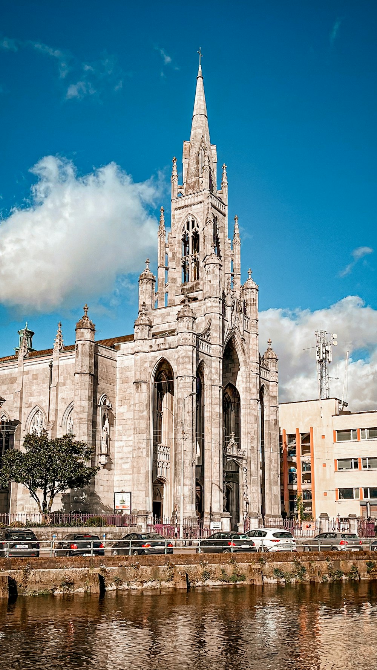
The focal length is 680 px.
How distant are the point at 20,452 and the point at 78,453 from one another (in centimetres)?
421

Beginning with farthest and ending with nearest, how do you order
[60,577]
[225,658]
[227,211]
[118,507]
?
[227,211]
[118,507]
[60,577]
[225,658]

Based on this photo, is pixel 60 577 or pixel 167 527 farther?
pixel 167 527

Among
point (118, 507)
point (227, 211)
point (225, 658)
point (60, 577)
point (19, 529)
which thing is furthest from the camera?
point (227, 211)

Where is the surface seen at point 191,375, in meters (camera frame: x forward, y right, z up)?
(55.62, 0.26, -3.35)

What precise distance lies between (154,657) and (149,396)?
4072cm

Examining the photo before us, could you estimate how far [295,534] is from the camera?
184 feet

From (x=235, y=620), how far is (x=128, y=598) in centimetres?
601

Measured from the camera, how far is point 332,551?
36.8 m

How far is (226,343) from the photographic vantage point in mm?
64188

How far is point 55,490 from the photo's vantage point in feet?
177

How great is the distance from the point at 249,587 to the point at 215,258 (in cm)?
3690

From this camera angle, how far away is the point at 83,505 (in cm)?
5388

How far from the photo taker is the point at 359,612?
2553cm

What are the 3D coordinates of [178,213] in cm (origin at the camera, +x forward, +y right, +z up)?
(7194, -102, 1285)

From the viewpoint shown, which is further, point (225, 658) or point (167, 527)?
point (167, 527)

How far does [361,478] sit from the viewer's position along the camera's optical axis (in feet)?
247

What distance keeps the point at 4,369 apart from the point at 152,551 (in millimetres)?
35536

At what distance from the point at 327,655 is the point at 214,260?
47.1m

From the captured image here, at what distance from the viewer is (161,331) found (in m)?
64.9

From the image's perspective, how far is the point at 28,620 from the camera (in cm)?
2223

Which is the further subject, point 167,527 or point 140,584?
point 167,527

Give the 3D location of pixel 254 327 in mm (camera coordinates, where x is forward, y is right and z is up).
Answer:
(69375, 6727, 752)
